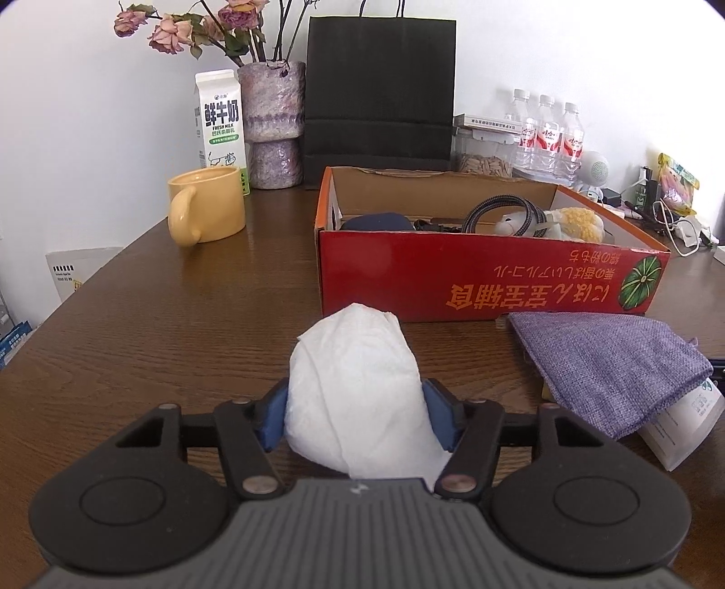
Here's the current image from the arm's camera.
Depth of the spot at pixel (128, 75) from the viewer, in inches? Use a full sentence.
The depth of the spot at pixel (128, 75) is 20.4 in.
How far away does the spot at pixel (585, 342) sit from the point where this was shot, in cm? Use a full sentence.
Relative to the camera, the spot at pixel (585, 342) sits at a depth of 17.6 cm.
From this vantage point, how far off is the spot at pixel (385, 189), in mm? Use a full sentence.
The spot at pixel (385, 189) is at a depth of 405 mm.
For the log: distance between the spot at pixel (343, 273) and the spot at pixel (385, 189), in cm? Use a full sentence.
The distance separating the spot at pixel (343, 273) and the spot at pixel (385, 189) is roughly 23.2 cm.
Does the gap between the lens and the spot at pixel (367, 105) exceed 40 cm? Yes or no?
Yes.
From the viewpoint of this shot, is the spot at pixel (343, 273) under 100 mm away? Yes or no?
No.
